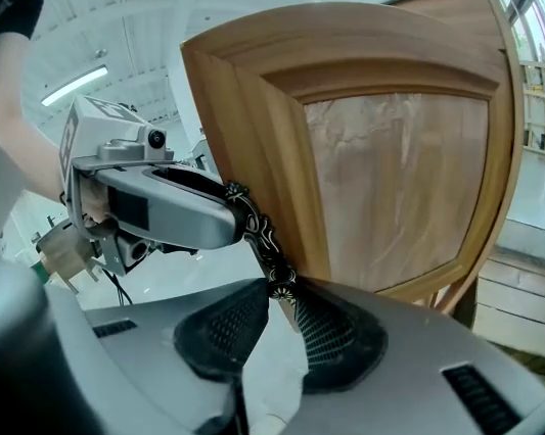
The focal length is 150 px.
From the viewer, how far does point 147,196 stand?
6.4 centimetres

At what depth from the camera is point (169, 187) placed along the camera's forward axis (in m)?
0.072

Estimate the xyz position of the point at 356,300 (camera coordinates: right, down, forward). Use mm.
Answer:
(40, 42, 66)

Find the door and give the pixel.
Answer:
(394,167)

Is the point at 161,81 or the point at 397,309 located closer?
the point at 397,309

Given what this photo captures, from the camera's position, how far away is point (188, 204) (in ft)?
0.219

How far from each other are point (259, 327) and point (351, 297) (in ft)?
0.226

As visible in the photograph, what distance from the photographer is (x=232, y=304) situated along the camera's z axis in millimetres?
72

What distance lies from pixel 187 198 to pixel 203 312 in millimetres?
52

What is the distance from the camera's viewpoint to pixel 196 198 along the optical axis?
72 millimetres

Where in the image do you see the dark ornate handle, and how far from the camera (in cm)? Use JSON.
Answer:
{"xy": [257, 233], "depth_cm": 10.0}

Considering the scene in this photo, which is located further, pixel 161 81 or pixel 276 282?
pixel 161 81

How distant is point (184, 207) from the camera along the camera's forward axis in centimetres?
6.6

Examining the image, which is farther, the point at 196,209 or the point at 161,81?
the point at 161,81

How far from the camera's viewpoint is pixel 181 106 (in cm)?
237.4

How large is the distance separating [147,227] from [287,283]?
9.2cm

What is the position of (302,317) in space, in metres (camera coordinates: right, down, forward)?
(0.020, 0.071, 0.099)

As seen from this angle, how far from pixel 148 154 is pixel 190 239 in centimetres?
9.9

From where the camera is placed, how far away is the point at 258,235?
10.0 centimetres
